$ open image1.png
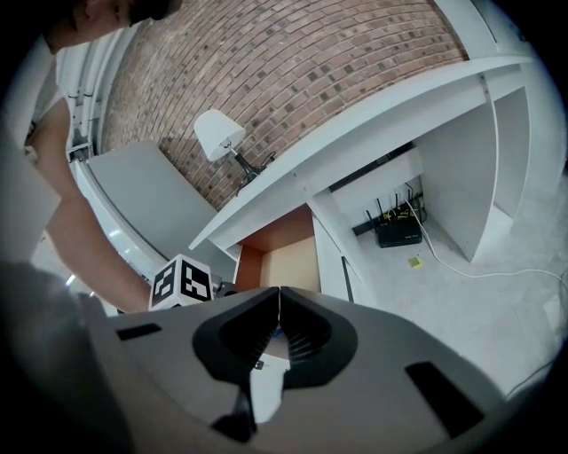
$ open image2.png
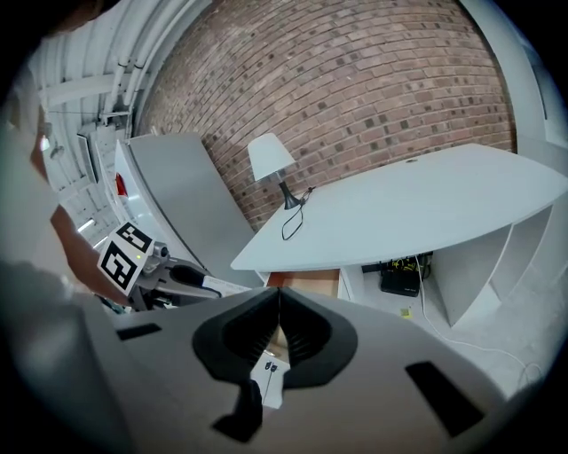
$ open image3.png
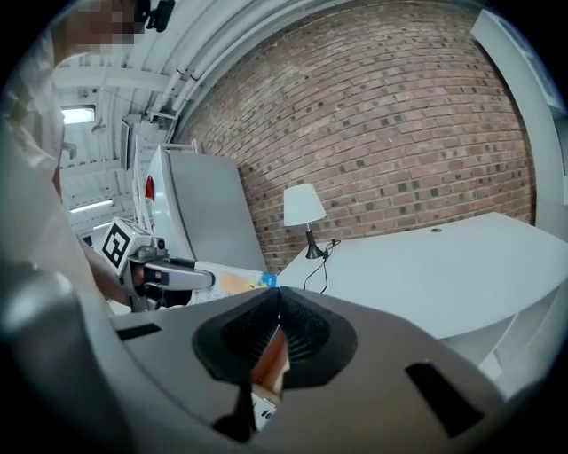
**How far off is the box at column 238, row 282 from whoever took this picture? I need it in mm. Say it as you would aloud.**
one hundred ninety-one millimetres

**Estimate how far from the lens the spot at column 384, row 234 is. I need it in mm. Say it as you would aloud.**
six hundred forty-three millimetres

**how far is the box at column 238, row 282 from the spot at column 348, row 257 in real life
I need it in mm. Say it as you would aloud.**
five hundred seventeen millimetres

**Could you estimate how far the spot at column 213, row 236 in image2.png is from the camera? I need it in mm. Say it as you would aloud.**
seven hundred seventy-five millimetres

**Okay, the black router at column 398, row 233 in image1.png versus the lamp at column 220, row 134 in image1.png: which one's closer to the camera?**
the lamp

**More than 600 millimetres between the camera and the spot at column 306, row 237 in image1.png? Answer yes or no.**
no

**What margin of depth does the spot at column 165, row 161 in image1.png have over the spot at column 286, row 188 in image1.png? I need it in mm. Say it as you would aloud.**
four hundred fifty-seven millimetres

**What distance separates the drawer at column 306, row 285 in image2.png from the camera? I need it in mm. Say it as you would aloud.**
five hundred thirteen millimetres

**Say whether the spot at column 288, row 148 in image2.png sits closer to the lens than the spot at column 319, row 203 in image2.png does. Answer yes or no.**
no

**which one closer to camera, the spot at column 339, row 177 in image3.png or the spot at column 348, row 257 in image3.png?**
the spot at column 348, row 257 in image3.png

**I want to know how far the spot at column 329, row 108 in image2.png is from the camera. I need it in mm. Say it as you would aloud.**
five hundred forty millimetres

